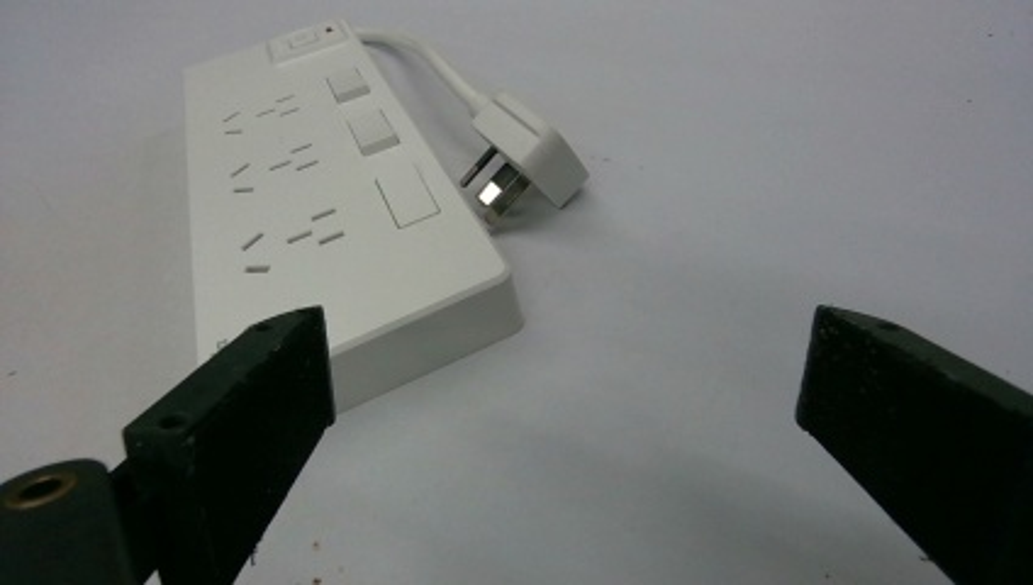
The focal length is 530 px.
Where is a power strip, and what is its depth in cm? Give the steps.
Location: (334, 225)
Opposite edges: (192, 274), (438, 160)
Size in pixels = sqrt((438 - 192)^2 + (274 - 160)^2) = 271 px
Real size: about 8.4 cm
Depth = focal length * real size / size in pixels = 530 * 8.4 / 271 = 16.4 cm
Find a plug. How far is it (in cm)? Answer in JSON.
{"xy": [544, 164], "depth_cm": 16.8}
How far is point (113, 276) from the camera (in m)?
0.201
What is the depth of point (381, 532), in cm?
12.6
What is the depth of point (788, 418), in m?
0.130
